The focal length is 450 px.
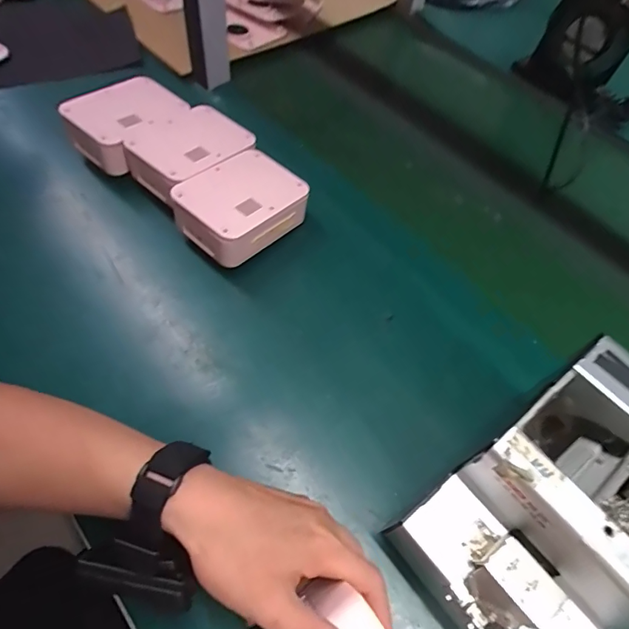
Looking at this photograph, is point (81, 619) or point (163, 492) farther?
point (81, 619)

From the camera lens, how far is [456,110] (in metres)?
1.123

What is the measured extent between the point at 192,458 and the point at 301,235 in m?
0.318

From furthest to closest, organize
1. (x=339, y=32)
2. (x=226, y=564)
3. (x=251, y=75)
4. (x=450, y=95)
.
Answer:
(x=450, y=95)
(x=339, y=32)
(x=251, y=75)
(x=226, y=564)

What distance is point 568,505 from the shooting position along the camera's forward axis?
251 mm

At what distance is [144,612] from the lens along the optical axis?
338 mm

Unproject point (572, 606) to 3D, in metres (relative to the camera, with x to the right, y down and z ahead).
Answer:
(0.161, 0.182, 0.281)

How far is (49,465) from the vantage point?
11.70 inches

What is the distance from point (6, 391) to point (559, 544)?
1.289ft

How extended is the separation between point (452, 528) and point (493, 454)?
0.072 m

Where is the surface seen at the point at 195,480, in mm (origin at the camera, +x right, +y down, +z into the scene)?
(-74, 104, 282)

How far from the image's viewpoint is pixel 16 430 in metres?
0.302

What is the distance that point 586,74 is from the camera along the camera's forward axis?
0.700 metres

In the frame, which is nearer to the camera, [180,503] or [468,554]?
[180,503]

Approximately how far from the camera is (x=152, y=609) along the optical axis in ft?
1.114

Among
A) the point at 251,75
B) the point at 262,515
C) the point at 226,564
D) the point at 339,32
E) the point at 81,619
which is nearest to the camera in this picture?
the point at 226,564

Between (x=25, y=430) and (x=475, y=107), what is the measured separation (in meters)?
1.174

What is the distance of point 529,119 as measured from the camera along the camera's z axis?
31.33 inches

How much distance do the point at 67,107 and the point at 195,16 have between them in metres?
0.194

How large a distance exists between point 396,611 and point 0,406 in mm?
327

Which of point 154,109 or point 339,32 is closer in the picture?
point 154,109

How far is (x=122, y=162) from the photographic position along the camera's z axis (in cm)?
52.5

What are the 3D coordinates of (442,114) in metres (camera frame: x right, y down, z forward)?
(0.321, -0.502, 1.129)
